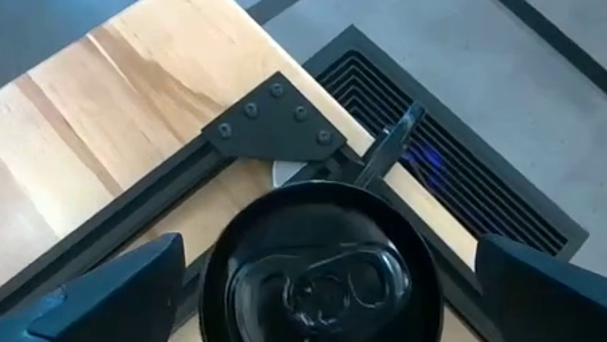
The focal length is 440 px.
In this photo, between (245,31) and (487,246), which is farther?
(245,31)

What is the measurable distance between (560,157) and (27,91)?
1.35m

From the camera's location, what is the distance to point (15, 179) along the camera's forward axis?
0.26 metres

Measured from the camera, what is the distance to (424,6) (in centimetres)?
141.7

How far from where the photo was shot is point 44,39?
128.9 centimetres

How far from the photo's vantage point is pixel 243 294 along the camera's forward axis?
95 mm

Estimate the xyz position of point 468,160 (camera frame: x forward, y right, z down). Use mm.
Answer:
(636, 239, -15)

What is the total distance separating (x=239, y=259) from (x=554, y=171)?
1.36 m

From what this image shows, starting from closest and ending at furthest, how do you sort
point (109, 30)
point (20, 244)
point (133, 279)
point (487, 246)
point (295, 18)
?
1. point (133, 279)
2. point (487, 246)
3. point (20, 244)
4. point (109, 30)
5. point (295, 18)

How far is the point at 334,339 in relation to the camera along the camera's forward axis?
0.09 meters

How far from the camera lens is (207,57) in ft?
0.96

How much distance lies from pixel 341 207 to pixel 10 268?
225 mm

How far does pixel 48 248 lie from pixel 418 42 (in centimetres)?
131.0

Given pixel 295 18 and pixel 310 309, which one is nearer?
pixel 310 309

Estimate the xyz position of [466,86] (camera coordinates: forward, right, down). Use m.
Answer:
(1.321, 0.492, -0.254)

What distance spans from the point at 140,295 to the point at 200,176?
172mm

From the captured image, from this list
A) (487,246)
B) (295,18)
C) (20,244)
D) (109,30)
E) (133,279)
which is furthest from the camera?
(295,18)

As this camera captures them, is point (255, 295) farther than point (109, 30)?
No

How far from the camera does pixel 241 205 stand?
0.26m

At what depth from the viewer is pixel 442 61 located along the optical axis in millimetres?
1349

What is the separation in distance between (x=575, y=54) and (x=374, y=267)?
1584mm

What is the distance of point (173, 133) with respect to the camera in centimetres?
27.3

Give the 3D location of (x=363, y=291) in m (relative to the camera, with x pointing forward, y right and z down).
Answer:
(0.098, 0.014, 0.027)
